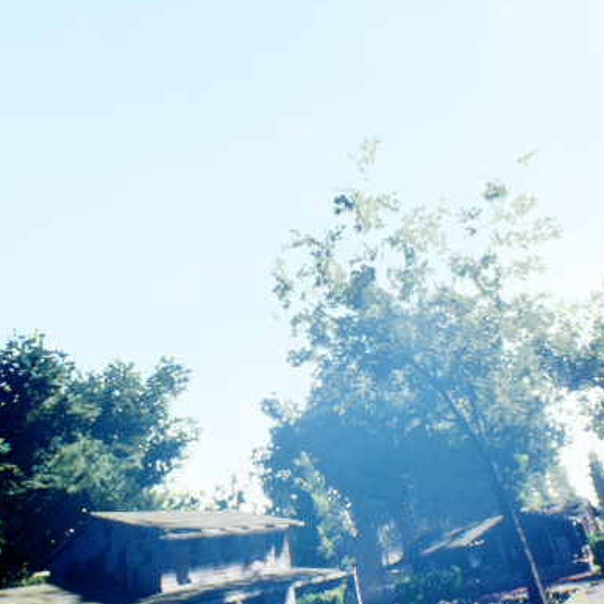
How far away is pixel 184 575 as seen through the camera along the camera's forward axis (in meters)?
26.6

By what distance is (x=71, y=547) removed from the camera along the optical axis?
101 ft

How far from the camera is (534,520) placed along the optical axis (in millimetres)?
44589

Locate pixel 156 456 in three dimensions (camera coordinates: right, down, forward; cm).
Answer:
(-1302, 1459, 4655)

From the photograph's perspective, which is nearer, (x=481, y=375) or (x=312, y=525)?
(x=481, y=375)

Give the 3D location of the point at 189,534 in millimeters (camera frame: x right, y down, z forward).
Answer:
(-6144, 13210, 27645)

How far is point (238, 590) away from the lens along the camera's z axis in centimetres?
2264

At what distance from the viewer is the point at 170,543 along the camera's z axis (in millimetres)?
26511

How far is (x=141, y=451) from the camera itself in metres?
44.0

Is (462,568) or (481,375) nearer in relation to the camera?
(481,375)

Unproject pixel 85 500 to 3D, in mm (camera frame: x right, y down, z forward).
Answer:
(-17388, 16540, 41702)

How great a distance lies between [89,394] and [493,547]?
44970 mm

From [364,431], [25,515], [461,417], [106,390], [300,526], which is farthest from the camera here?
[364,431]

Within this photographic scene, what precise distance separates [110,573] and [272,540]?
32.1 ft

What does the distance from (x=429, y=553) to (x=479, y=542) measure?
6.34 metres

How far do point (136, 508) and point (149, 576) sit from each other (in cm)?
1676

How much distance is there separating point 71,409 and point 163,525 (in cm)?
2281

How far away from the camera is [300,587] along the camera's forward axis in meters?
56.4

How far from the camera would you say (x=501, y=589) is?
1653 inches

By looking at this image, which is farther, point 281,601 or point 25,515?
point 25,515

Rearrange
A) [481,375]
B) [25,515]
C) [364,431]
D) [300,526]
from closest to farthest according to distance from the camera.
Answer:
[481,375]
[25,515]
[300,526]
[364,431]

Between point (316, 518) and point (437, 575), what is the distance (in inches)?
708

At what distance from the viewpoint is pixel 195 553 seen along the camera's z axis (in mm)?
27379
